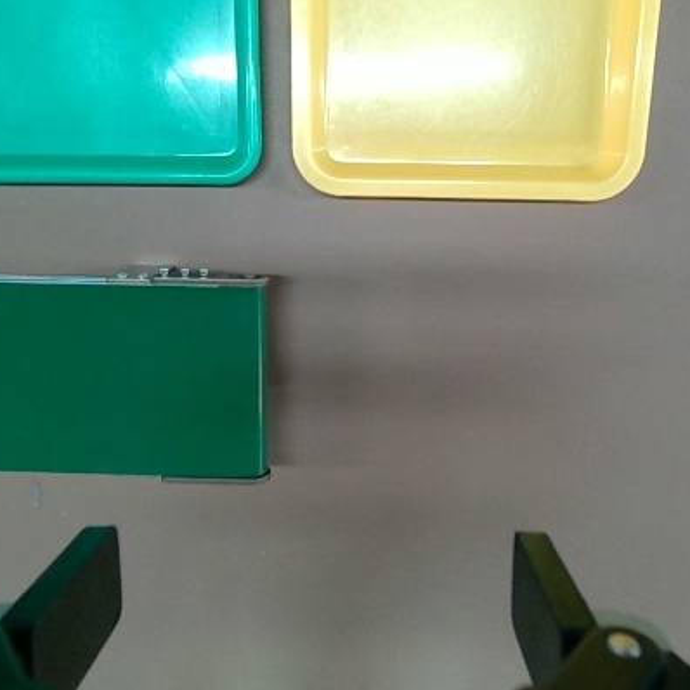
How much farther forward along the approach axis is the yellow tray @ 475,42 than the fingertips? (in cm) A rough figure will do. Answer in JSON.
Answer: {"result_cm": 37}
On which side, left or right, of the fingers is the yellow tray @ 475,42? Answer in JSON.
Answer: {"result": "right"}
